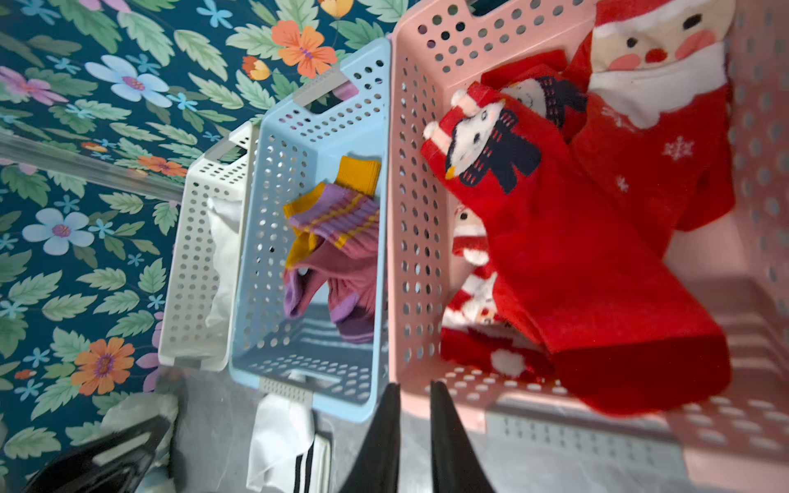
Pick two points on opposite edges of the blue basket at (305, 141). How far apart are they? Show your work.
Physical span ≈ 29.6 cm
Opposite edges: (308, 402), (311, 83)
Span in pixels = √((311 − 308)² + (402 − 83)²) = 319 px
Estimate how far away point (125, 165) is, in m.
0.604
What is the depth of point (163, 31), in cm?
33.0
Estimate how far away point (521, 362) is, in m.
0.184
